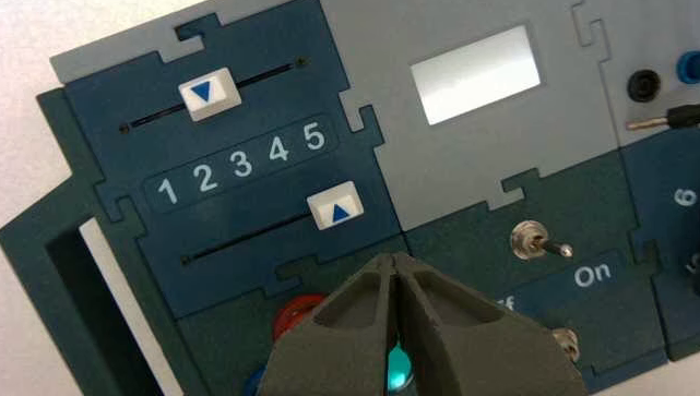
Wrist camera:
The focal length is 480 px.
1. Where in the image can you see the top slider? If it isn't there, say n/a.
(x=205, y=93)
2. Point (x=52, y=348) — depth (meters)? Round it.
approx. 0.28 meters
